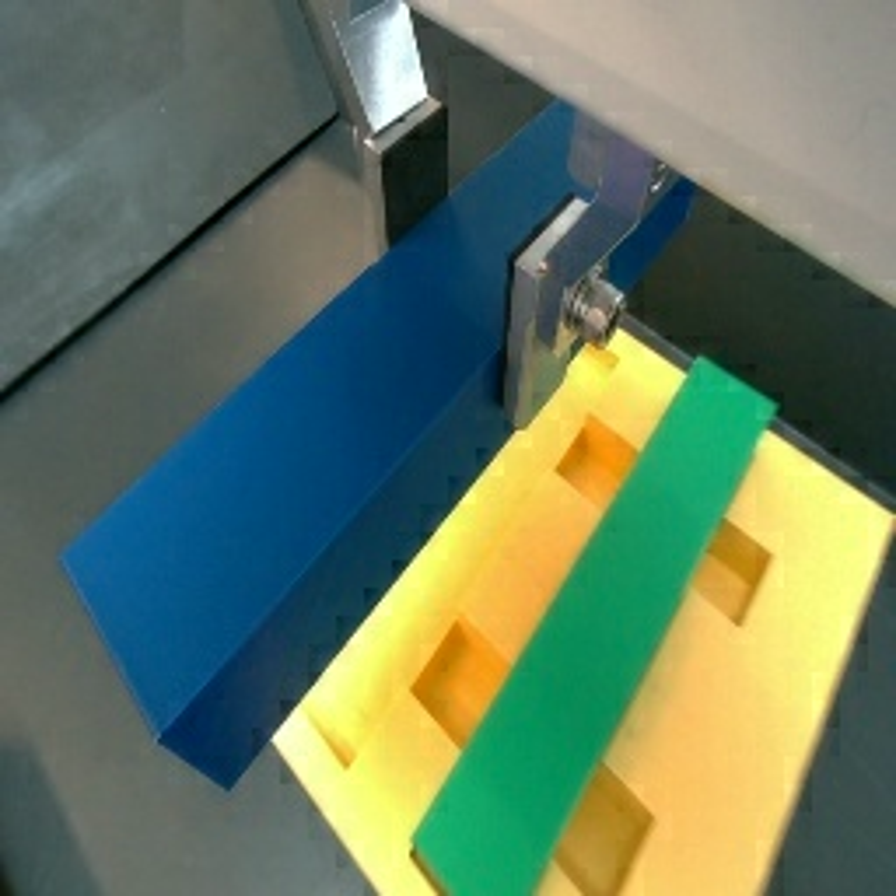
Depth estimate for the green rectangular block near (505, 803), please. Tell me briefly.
Its depth is about 17.9 centimetres.
